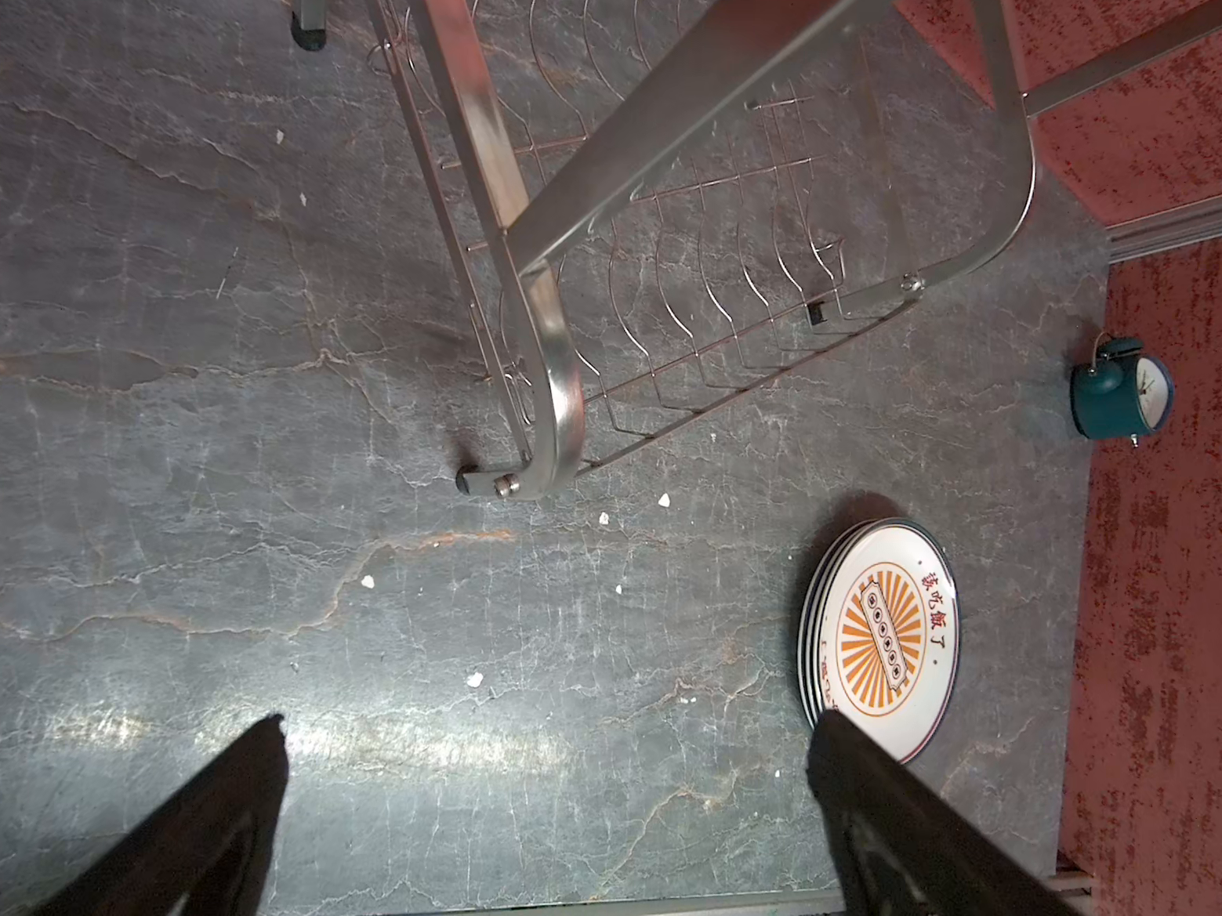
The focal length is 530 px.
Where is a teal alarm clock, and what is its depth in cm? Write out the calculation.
Pixel: (1121, 389)
Endpoints: (1122, 338), (1122, 437)
Span in the image = 437 - 338 = 99 px
Physical span: about 10.1 cm
Distance from the camera = focal length * physical span / span in the image = 530 * 10.1 / 99 = 54.1 cm
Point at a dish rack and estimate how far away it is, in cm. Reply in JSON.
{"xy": [672, 274], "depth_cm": 36.3}
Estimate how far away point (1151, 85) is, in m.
0.519
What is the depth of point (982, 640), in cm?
51.4
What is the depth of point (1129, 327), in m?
0.681
